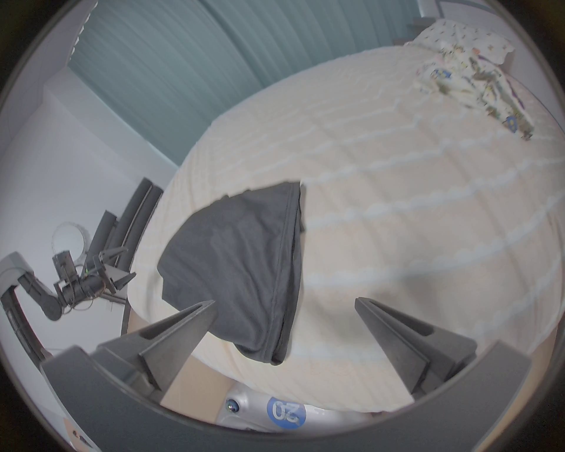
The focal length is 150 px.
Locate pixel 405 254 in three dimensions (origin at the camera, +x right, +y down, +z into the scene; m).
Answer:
(0.127, 0.029, 0.130)

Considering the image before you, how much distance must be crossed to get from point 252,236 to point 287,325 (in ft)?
0.411

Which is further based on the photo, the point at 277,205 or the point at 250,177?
the point at 250,177

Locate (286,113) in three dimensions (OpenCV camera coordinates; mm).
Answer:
(13, -354, 416)

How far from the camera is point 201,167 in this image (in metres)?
0.556

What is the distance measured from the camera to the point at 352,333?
0.393 feet

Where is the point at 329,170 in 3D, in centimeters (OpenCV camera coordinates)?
(7.4, -8.8, 22.9)

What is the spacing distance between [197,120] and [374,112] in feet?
6.316

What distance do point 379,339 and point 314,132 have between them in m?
0.349

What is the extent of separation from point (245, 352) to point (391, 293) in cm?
16.8

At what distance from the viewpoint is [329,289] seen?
15.2 cm

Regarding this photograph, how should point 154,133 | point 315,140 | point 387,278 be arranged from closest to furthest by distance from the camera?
point 387,278 → point 315,140 → point 154,133

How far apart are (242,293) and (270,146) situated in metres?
0.333

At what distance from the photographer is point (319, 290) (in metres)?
0.157

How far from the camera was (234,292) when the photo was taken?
0.186m

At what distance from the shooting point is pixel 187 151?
1745 mm

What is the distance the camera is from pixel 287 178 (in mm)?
266

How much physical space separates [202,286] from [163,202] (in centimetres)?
62.9

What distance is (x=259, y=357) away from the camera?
0.129 m

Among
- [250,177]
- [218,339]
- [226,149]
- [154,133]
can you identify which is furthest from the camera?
[154,133]

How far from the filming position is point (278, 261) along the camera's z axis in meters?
0.182

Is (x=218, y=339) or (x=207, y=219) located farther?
(x=207, y=219)
